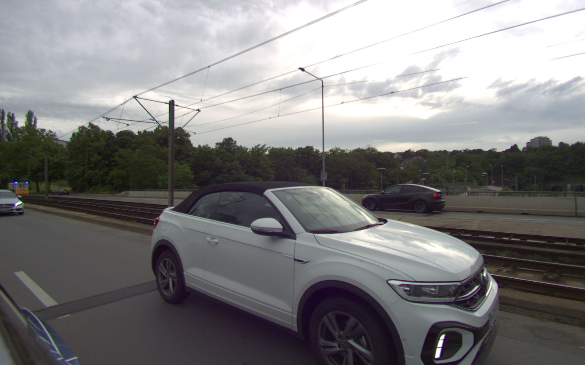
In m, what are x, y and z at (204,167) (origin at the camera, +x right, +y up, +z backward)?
(-16.36, 2.64, -59.34)

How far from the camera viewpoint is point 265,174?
67.9m

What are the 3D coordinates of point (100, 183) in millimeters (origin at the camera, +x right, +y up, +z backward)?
(-38849, -360, -62879)

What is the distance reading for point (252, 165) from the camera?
64859mm

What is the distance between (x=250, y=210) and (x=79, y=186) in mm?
75416

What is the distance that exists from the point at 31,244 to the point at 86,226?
13.4 feet

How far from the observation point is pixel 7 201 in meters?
17.9

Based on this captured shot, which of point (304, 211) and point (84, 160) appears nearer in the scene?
point (304, 211)

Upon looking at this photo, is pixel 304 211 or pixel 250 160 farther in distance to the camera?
pixel 250 160

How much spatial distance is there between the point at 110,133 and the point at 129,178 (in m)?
25.2

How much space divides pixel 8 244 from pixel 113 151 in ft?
222

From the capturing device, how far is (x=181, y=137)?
77.7 meters

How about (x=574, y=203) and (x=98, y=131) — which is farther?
(x=98, y=131)

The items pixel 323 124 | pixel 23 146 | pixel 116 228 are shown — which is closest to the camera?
pixel 116 228

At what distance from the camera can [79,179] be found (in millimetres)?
66022

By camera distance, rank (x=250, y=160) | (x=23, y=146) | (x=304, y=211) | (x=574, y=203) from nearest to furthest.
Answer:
(x=304, y=211)
(x=574, y=203)
(x=250, y=160)
(x=23, y=146)

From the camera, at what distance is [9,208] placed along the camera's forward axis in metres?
17.8

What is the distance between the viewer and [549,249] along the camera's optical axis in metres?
6.15

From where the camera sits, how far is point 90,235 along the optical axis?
9639 mm

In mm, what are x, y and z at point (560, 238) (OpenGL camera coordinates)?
(7261, -1487, -8090)

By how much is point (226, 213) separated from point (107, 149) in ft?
243

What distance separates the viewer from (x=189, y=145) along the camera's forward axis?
7916 cm

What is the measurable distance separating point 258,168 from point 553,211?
56506mm
